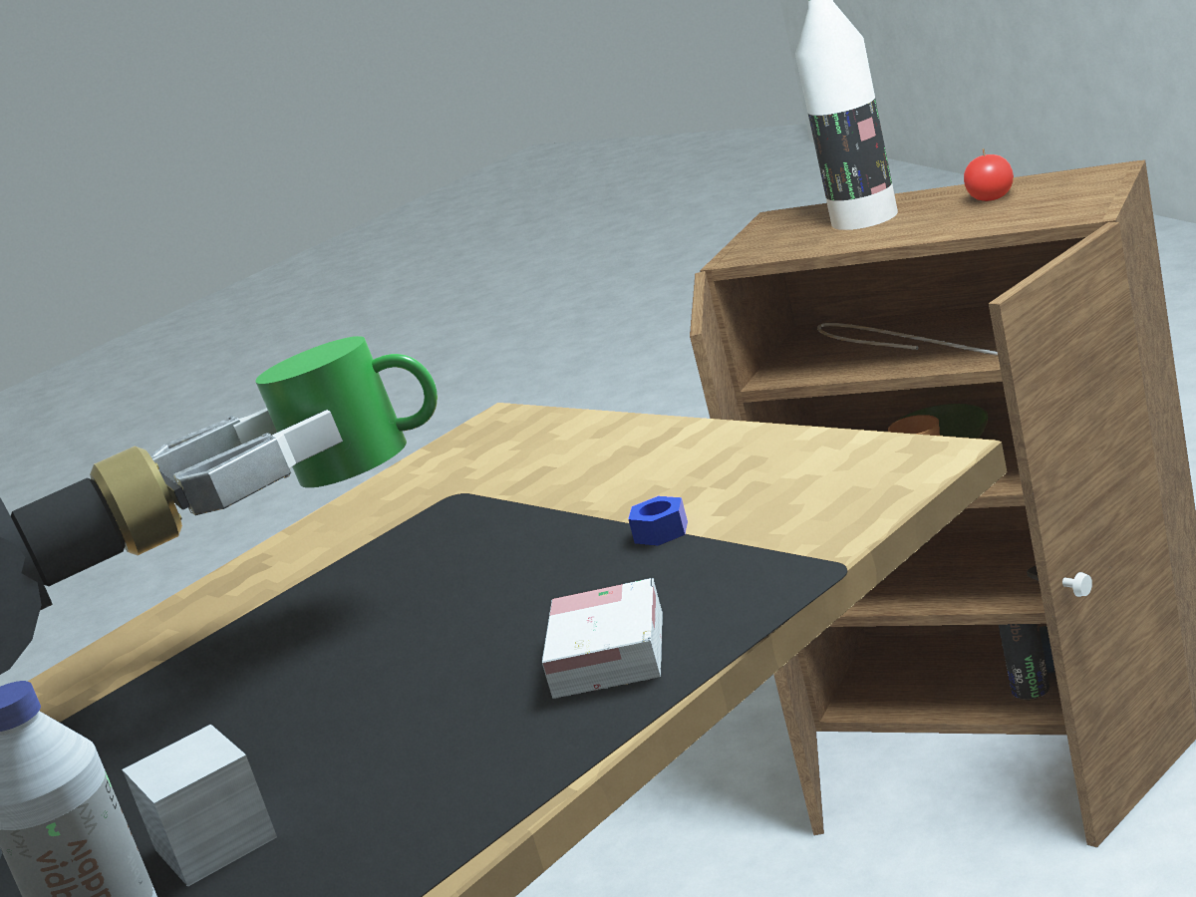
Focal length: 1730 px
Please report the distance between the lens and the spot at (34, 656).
3.514m
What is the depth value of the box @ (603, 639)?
1.088m
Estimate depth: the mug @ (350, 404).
1.226m
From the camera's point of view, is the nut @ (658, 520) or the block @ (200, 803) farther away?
the nut
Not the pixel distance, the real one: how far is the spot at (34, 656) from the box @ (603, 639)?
2.701m
